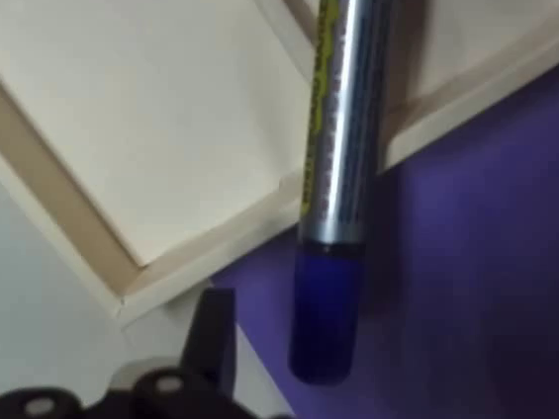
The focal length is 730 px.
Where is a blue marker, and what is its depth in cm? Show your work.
Location: (349, 93)
Endpoints: (308, 124), (379, 132)
Span in pixels = sqrt((379 - 308)**2 + (132 - 124)**2) = 71 px
Real span ~ 1.8 cm
Distance = focal length * real span / span in pixels = 730 * 1.8 / 71 = 18.5 cm
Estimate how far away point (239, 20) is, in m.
0.205
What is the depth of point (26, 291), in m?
0.240
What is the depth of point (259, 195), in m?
0.220
